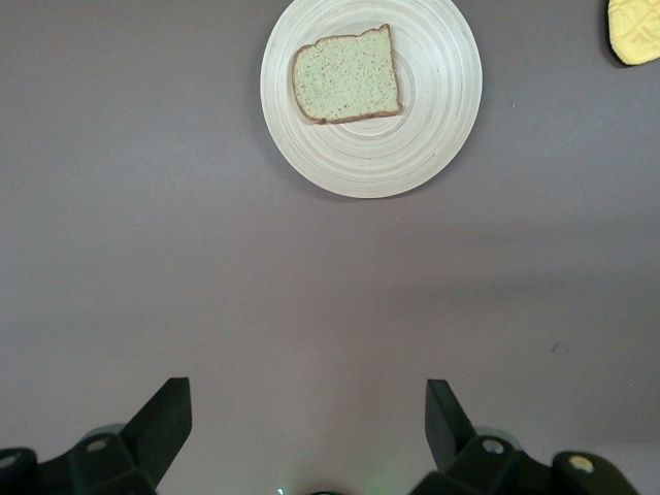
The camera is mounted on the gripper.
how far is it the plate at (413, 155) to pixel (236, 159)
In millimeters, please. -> Approximately 262 millimeters.
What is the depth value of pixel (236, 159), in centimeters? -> Approximately 60.2 centimeters.
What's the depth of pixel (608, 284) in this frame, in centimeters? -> Approximately 60.8 centimeters.
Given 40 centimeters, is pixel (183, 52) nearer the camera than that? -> Nope.
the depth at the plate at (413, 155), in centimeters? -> Approximately 57.2 centimeters.
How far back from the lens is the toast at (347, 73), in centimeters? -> Approximately 54.5 centimeters.
